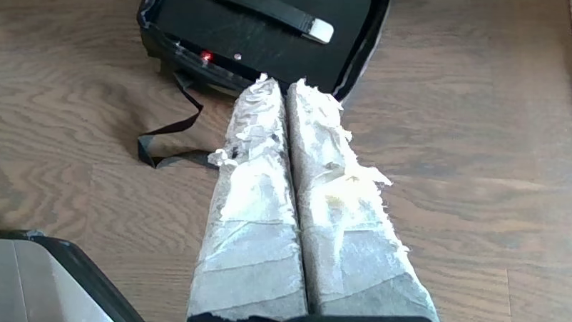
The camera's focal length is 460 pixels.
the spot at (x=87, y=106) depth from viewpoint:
705 millimeters
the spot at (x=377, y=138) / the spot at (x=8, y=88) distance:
600 millimeters
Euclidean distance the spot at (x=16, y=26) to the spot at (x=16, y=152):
219 millimeters
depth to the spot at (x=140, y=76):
719 millimeters
